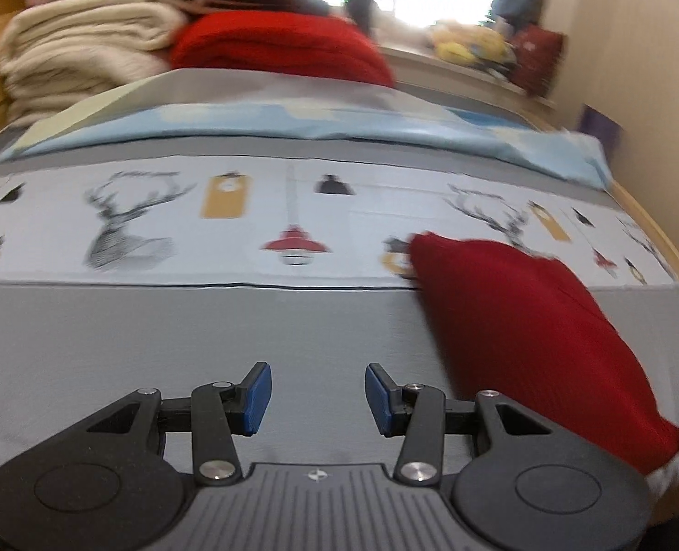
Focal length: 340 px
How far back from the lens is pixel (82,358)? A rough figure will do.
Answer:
25 cm.
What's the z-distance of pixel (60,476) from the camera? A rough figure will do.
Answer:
4 cm.
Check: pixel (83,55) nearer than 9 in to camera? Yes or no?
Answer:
No.
